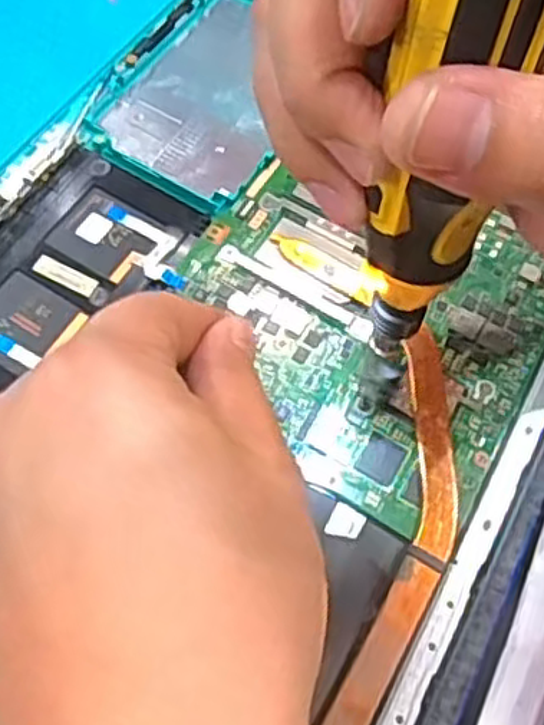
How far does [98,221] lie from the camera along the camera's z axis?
1.077 feet

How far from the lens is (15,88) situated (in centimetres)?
36.2

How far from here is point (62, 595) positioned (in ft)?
0.57

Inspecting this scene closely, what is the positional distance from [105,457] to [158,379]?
23 millimetres

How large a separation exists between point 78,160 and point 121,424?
0.614ft

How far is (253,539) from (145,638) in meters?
0.03

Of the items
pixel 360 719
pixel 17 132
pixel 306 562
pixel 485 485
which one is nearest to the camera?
pixel 306 562

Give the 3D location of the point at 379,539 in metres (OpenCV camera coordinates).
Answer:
(0.034, 0.054, 0.281)

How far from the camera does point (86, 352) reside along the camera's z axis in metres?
0.19

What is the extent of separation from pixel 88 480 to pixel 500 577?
15.7 cm

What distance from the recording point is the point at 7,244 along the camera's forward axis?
0.32 meters

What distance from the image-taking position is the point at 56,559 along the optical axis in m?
0.18

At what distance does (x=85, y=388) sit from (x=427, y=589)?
0.13 m

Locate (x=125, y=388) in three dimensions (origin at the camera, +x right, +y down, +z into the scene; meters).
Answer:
(-0.032, 0.005, 0.189)

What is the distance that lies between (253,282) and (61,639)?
0.17 m

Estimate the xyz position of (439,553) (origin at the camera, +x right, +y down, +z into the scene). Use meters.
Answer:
(0.051, 0.056, 0.274)

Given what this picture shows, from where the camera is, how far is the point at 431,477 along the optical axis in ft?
0.93

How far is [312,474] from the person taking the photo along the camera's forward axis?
0.940 feet

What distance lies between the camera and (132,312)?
0.22m

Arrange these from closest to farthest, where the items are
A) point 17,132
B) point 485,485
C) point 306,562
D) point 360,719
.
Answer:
1. point 306,562
2. point 360,719
3. point 485,485
4. point 17,132

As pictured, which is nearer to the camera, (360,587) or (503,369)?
(360,587)

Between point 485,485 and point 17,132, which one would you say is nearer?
point 485,485
